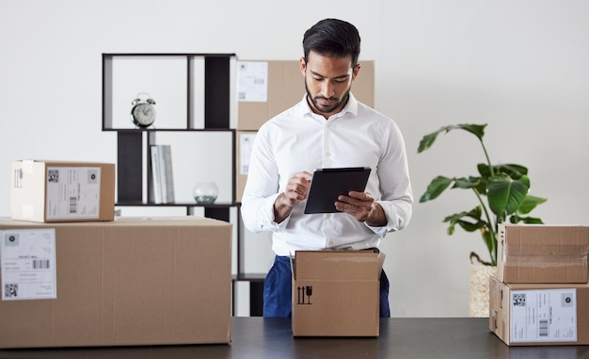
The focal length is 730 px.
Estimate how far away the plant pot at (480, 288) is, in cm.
360.2
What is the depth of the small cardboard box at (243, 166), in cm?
360.7
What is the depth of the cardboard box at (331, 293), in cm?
174.1
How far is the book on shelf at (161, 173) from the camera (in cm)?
364.1
